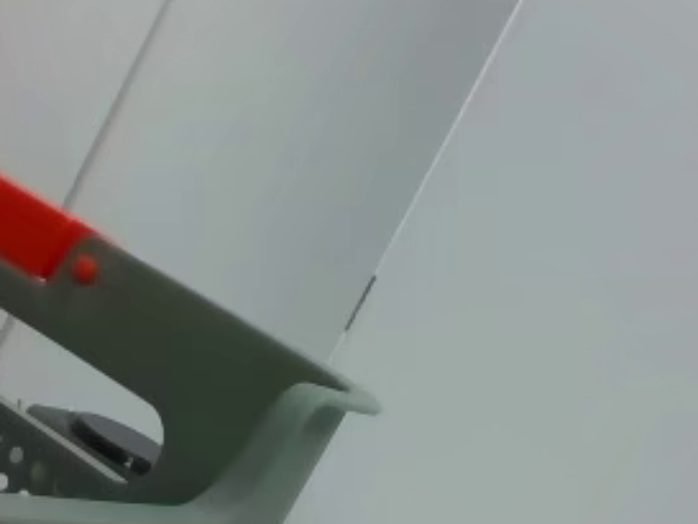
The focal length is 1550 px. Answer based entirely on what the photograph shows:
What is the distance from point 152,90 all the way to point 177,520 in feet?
1.351

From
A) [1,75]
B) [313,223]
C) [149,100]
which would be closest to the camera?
[1,75]

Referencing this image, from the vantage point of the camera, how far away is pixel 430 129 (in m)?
1.007

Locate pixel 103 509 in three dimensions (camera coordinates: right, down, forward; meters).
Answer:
(-0.050, 0.051, 0.312)

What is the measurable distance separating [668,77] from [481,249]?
15.5 centimetres

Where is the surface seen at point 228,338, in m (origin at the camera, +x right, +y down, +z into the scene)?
(-0.036, 0.023, 0.462)

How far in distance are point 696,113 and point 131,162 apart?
16.06 inches

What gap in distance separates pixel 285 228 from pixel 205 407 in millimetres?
442

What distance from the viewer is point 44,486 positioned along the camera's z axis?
0.480 meters

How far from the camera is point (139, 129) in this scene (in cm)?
72.6

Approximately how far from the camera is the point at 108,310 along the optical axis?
1.581 ft

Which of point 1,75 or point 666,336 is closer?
point 1,75

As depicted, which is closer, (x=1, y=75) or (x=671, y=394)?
(x=1, y=75)

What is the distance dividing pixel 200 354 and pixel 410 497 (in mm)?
590

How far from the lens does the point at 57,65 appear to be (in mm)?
656

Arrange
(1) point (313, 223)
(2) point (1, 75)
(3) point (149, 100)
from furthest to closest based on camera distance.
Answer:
(1) point (313, 223) → (3) point (149, 100) → (2) point (1, 75)

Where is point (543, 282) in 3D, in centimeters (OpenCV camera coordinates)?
(12.4, 1.4, 101.5)

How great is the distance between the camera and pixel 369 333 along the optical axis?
1050 mm

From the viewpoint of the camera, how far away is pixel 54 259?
0.495m

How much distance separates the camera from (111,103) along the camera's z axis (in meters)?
0.699

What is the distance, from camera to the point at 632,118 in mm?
1003

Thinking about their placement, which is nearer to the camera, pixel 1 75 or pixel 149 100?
pixel 1 75

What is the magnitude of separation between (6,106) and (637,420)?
1.653ft
